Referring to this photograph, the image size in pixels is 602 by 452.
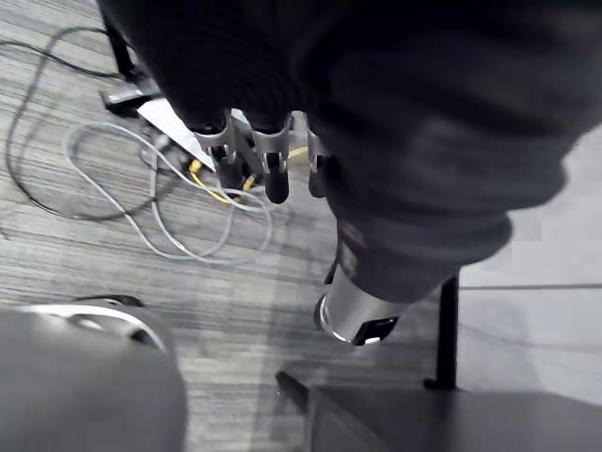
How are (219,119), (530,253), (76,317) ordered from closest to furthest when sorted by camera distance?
1. (219,119)
2. (76,317)
3. (530,253)

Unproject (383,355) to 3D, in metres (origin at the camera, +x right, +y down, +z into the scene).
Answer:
(0.174, 0.280, 0.670)

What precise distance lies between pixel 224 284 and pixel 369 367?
0.38 m

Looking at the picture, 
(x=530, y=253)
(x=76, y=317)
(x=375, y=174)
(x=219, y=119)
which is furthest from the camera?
(x=530, y=253)

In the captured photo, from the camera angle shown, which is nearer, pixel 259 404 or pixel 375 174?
pixel 375 174

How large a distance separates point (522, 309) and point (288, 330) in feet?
1.60

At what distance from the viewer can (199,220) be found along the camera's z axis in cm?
53.7

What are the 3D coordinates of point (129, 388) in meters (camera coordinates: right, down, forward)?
(-0.094, 0.080, 0.149)

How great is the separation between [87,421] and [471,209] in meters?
0.18

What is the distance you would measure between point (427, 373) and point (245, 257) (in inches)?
21.21

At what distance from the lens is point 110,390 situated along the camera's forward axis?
0.14 meters

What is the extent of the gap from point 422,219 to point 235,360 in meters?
0.55

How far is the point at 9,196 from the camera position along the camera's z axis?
42.6cm

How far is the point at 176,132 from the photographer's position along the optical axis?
511 millimetres

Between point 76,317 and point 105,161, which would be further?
point 105,161

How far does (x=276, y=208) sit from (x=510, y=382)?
605mm

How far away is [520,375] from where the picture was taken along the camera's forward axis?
1.883 feet

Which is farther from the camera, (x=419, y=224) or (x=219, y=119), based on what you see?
(x=219, y=119)

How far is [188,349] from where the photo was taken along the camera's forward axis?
1.657ft

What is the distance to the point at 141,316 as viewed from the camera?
0.22 meters

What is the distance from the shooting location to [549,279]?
1.828 feet

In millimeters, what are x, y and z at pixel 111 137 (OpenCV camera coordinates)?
(-341, -171, 490)

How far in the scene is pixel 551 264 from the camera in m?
0.56
